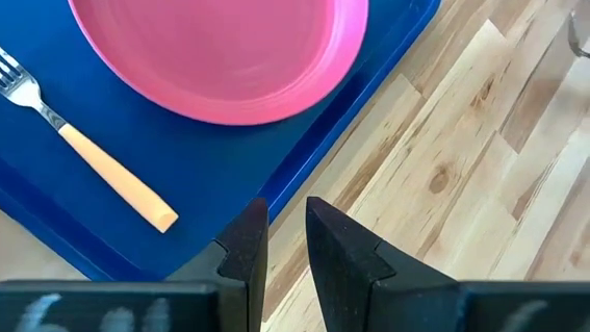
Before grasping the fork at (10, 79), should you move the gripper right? No
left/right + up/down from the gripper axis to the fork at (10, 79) Left 0.198 m / up 0.023 m
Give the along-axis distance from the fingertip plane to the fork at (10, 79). 0.158 m
